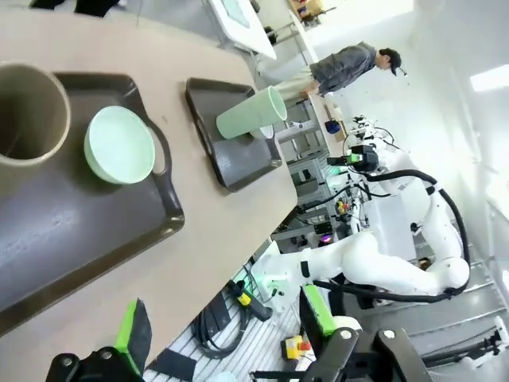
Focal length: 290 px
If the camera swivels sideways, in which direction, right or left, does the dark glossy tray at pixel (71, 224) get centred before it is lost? left
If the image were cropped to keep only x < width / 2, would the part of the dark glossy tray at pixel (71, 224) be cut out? no
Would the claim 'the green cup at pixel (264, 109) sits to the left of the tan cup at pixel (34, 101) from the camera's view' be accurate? no
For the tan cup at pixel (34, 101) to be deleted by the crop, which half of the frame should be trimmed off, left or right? left
